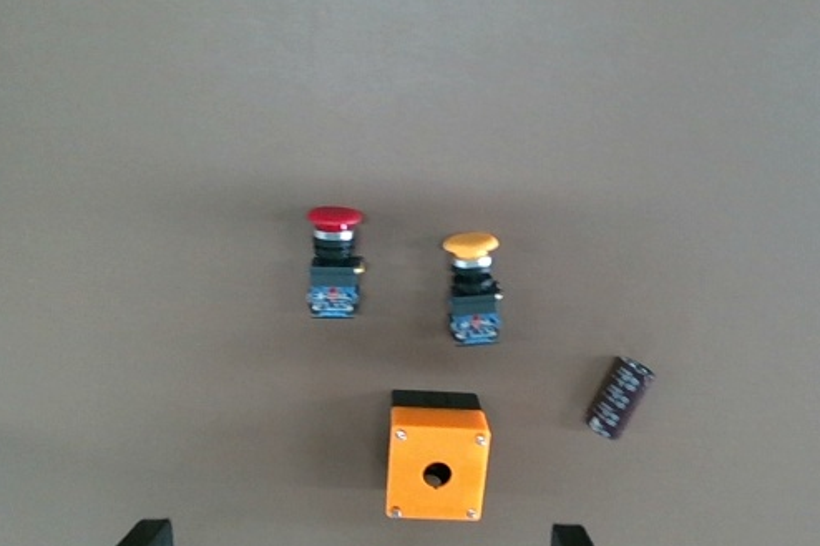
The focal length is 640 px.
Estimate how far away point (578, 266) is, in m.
0.49
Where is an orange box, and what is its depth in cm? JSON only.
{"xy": [437, 432], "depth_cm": 46.6}
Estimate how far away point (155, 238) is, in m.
0.48
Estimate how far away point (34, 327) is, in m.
0.49
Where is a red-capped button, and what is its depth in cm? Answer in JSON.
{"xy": [331, 219], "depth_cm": 44.9}
